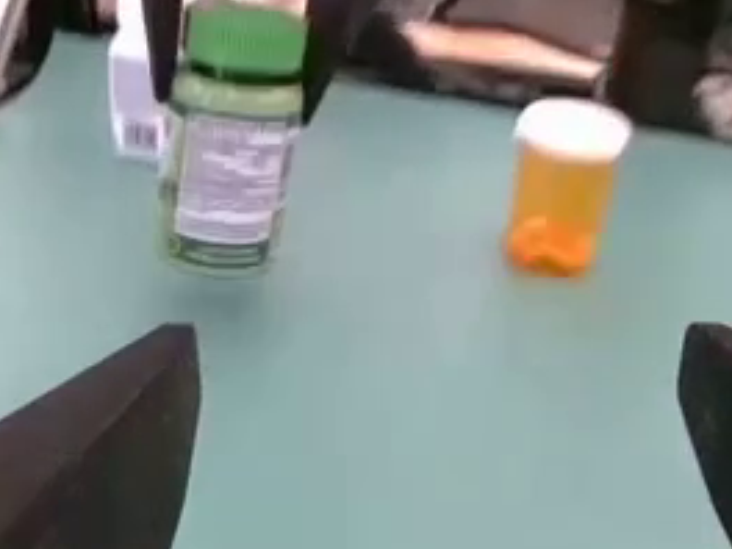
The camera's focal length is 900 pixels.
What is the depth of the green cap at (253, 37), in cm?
30.3
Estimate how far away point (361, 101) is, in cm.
53.4
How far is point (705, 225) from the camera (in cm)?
43.2
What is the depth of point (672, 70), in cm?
49.2
